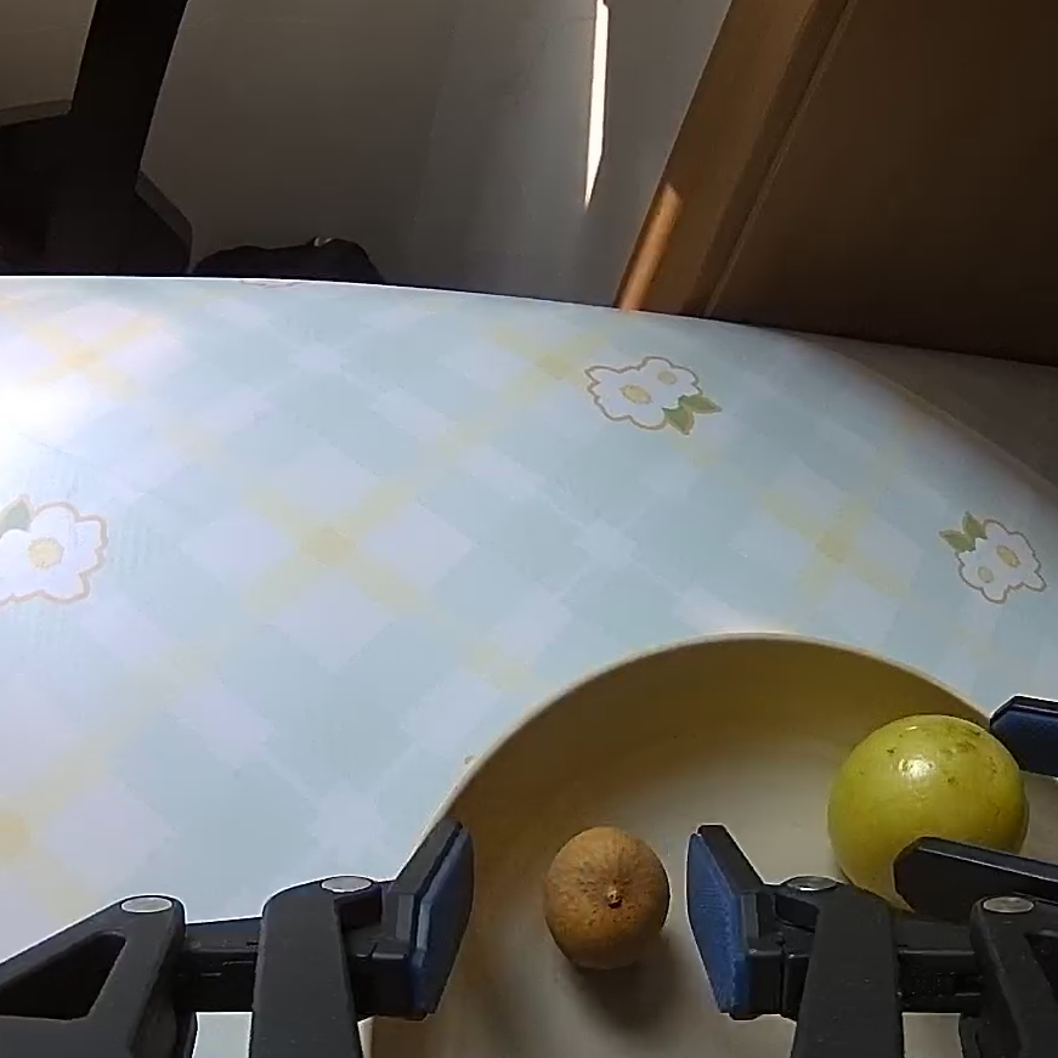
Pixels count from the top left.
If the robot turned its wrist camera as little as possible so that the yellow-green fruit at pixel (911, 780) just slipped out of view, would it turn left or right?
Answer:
left
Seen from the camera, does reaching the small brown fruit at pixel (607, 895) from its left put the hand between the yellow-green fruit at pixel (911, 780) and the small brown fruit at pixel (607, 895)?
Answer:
no
